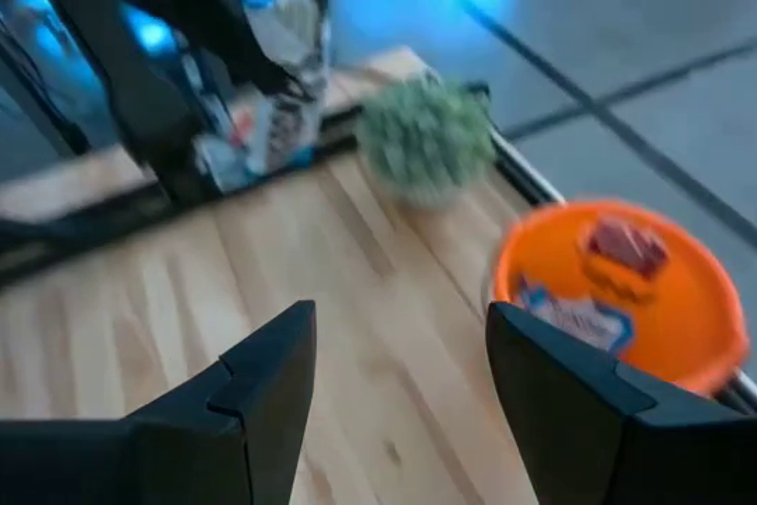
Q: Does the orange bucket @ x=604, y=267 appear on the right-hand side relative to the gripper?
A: yes
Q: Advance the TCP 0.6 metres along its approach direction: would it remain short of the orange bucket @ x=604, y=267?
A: no
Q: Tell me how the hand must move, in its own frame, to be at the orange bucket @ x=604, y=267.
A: 0.203 metres to the right; 0.106 metres down; 0.288 metres forward
